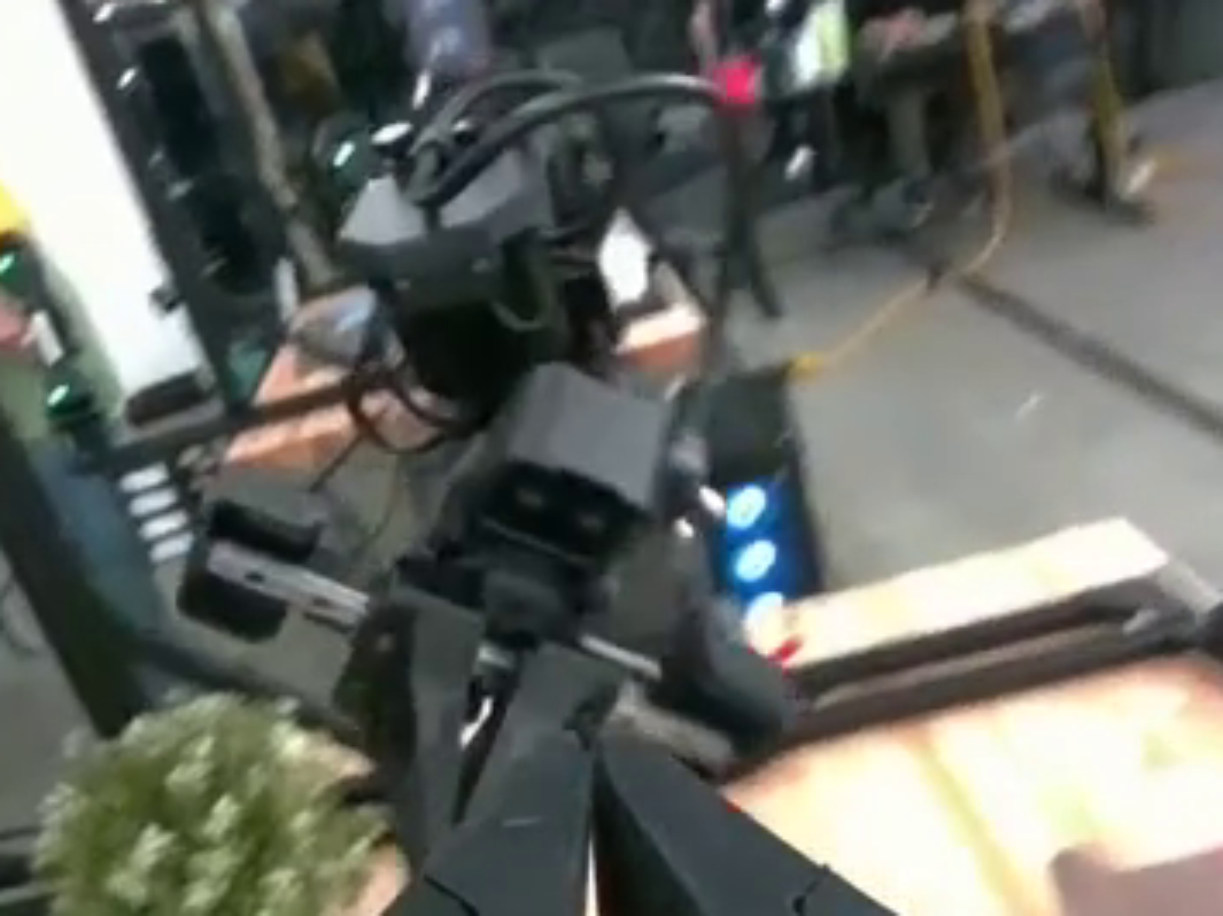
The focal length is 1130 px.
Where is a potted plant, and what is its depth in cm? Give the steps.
Pixel: (218, 869)
Edges: (54, 911), (349, 806)
Span in the image = √((349 − 54)² + (911 − 806)²) = 313 px
Physical span ≈ 16.7 cm
Distance from the camera = focal length × physical span ÷ span in the image = 1130 × 16.7 ÷ 313 = 60.3 cm
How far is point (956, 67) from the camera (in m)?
4.18
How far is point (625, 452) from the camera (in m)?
0.32
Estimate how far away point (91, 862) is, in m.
0.59
